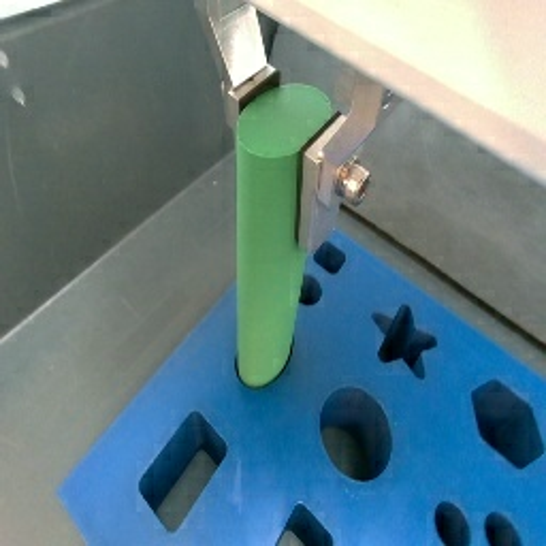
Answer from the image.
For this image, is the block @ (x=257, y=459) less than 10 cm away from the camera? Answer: No.
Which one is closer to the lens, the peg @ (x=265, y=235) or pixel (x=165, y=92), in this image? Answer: The peg @ (x=265, y=235).
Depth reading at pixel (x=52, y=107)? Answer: 25.5 cm.
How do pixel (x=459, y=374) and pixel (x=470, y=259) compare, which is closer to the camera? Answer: Pixel (x=459, y=374).
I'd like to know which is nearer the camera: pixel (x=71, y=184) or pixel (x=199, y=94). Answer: Pixel (x=71, y=184).
